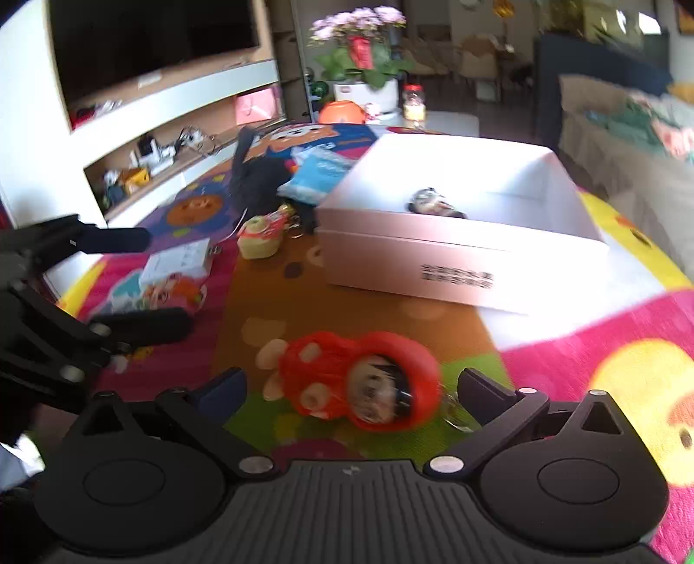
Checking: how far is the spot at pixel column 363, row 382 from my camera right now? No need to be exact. Approximately 13 cm.
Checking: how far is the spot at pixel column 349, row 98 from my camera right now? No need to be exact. Approximately 106 cm.
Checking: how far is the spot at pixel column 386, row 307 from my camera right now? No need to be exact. Approximately 23 cm.
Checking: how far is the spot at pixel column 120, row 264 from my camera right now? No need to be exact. Approximately 32 cm.
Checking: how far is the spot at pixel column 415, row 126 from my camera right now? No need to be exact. Approximately 104 cm.
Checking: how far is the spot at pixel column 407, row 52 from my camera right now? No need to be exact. Approximately 322 cm.
